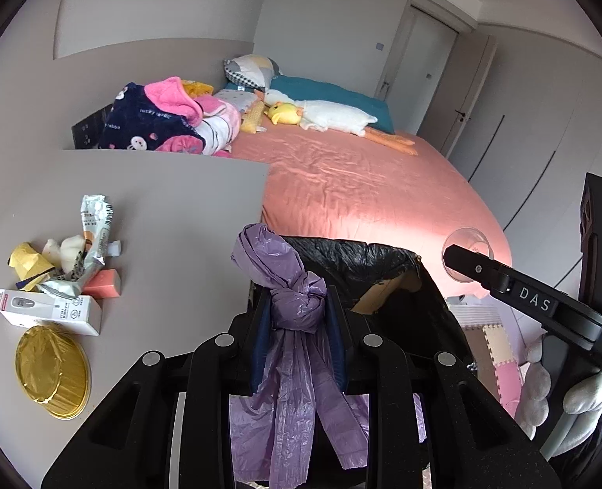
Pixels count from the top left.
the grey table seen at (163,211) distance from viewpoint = 261 millimeters
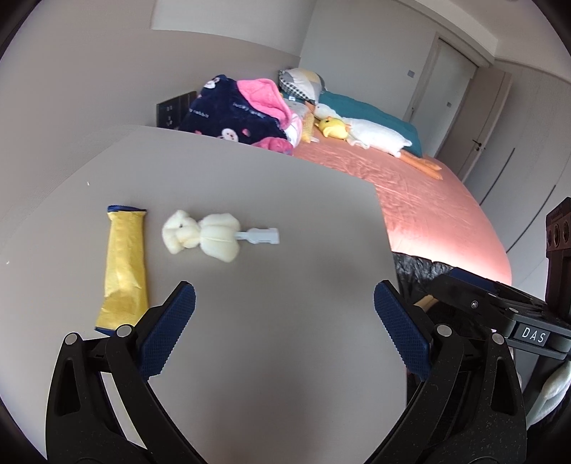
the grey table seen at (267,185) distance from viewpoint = 299 millimeters
